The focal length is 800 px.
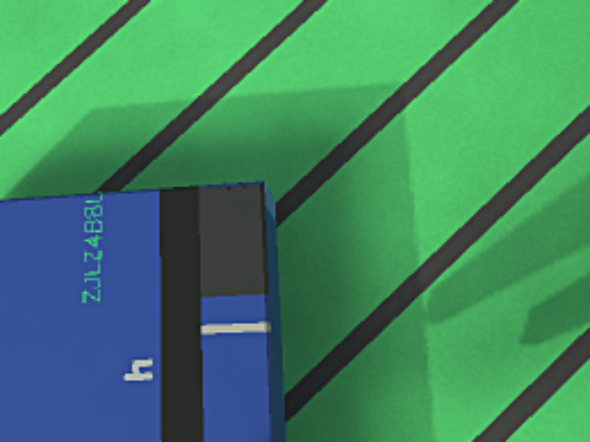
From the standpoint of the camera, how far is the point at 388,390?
16.8 cm

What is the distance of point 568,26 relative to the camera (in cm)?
17.8

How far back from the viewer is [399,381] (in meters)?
0.168

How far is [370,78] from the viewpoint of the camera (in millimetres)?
180

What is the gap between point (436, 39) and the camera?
0.180 m

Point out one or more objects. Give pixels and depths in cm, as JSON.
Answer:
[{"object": "box", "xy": [94, 427], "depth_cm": 15.1}]
